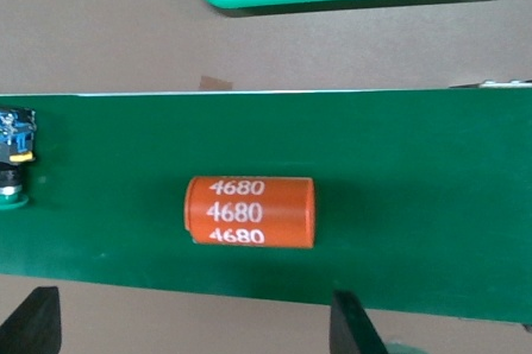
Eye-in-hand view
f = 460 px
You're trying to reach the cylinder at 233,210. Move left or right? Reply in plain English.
The answer is right.

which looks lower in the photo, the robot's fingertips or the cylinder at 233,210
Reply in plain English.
The robot's fingertips are lower in the photo.

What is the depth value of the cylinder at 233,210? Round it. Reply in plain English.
It's 26 cm away.

